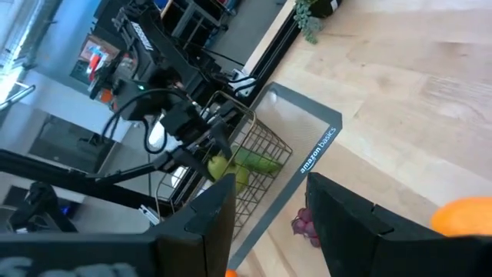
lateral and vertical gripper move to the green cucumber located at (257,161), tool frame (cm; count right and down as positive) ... 1.0, 14.8
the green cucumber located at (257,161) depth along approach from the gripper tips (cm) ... 33.3
